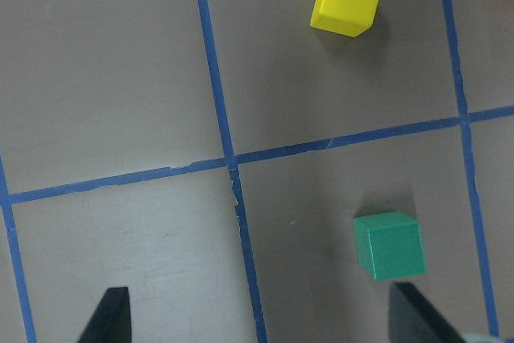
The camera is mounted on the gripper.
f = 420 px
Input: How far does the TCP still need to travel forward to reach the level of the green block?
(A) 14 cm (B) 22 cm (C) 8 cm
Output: B
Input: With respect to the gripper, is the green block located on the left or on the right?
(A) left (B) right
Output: B
